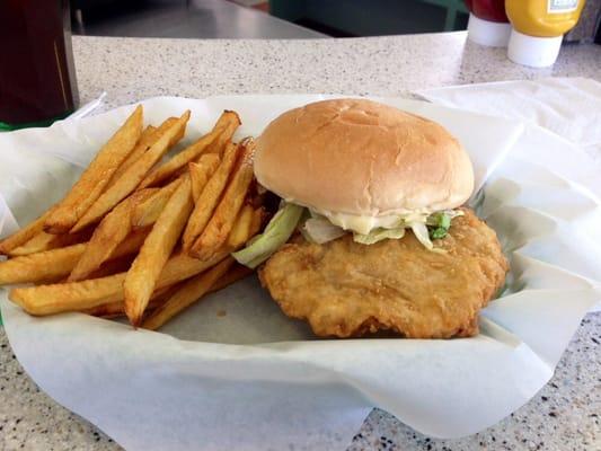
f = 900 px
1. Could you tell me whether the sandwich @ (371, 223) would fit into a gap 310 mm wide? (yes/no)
Yes
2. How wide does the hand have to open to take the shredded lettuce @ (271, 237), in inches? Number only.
0.5
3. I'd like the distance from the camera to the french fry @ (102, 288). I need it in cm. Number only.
44.0
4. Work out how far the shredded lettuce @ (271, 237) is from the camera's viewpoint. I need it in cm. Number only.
49.0
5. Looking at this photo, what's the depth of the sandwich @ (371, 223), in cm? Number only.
46.7
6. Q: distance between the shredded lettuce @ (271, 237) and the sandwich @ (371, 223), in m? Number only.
0.058
